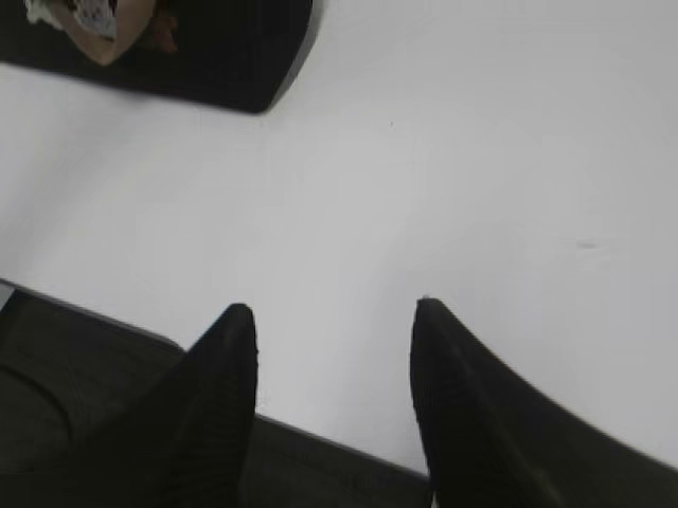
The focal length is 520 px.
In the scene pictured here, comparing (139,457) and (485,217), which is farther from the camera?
(485,217)

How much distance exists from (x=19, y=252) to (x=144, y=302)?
0.101 metres

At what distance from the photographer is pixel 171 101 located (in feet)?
1.414

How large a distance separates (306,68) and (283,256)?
177 millimetres

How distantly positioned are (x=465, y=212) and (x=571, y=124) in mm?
122

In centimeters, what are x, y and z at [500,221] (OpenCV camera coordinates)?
(11.6, -1.0, 38.0)

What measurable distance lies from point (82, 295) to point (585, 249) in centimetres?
34.9

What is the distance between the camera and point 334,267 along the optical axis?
0.364 m

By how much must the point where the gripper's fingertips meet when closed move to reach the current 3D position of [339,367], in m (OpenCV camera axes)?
(0.000, 0.060, 0.211)

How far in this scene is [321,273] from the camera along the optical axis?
362mm

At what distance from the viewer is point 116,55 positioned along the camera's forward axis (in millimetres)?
384

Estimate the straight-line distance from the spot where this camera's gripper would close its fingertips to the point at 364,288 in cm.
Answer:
23.7

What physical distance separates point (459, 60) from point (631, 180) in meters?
0.169

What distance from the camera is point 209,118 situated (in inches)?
16.65

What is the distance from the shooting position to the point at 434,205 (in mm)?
386

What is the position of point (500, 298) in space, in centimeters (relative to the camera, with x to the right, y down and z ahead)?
(10.8, 4.4, 35.3)

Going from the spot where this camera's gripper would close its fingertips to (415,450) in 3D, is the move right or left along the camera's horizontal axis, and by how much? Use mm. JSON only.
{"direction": "right", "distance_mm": 45}

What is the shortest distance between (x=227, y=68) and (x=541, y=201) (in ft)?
0.840

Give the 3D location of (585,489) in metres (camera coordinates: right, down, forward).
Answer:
(0.026, 0.027, 0.056)

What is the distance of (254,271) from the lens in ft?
1.188

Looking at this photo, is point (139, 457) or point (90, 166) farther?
point (90, 166)

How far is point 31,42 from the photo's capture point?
1.390ft

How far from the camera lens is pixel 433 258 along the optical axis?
36.7cm

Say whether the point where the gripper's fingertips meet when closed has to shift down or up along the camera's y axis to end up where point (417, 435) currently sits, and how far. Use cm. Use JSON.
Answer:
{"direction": "down", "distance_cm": 9.5}
